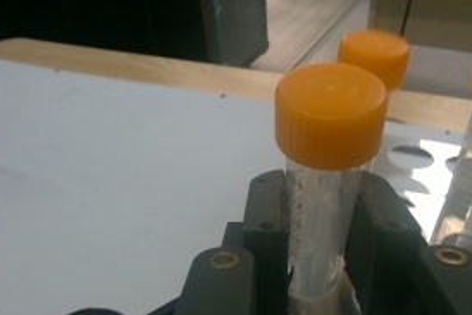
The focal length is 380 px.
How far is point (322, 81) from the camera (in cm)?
6.2
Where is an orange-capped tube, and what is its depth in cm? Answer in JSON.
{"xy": [331, 102], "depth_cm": 5.8}
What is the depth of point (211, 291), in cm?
6.4
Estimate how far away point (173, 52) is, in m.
1.39
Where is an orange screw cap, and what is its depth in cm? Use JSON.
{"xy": [374, 49], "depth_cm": 10.7}
